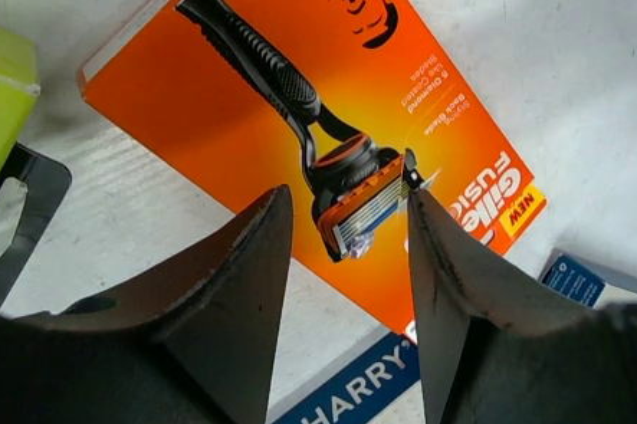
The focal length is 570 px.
Is the orange pack at (x=279, y=65) less than 0.03 m from the gripper's fingertips?
No.

